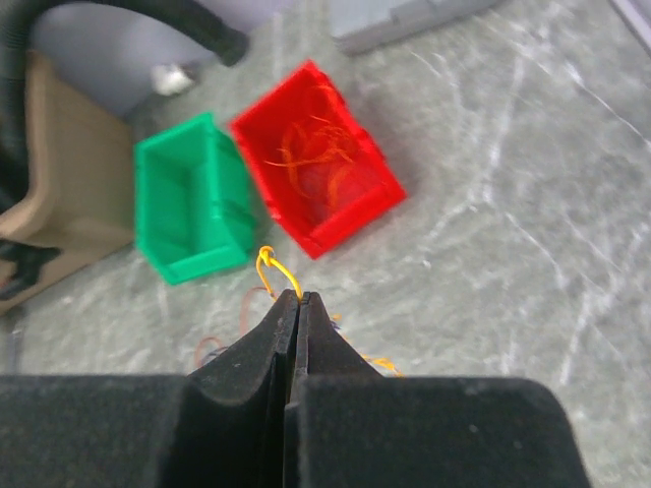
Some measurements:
The length of the red bin near (329, 185) is what?
Options: 0.797 metres | 0.298 metres | 0.182 metres | 0.488 metres
0.182 metres
Do you know how wide the red bin near (329, 185) is?
Options: 0.073 metres | 0.121 metres | 0.043 metres
0.121 metres
Which of the red bin near (329, 185) and the green bin near (193, 190) is at the greater distance from the camera?
Options: the green bin | the red bin
the green bin
